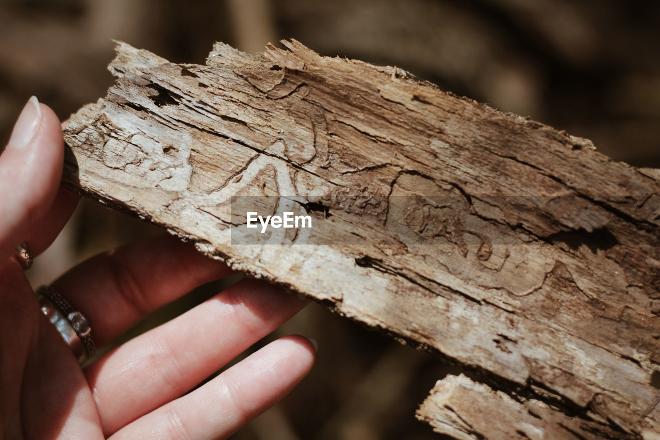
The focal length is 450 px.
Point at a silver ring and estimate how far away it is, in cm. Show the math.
Location: (67, 322)
Endpoints: (41, 287), (92, 356)
Size in pixels = sqrt((92 - 41)^2 + (356 - 287)^2) = 86 px
Actual size ≈ 2.0 cm
Distance = focal length * actual size / size in pixels = 450 * 2.0 / 86 = 10.5 cm
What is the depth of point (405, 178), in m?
0.088
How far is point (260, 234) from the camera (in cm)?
8.7
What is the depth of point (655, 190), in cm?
8.5
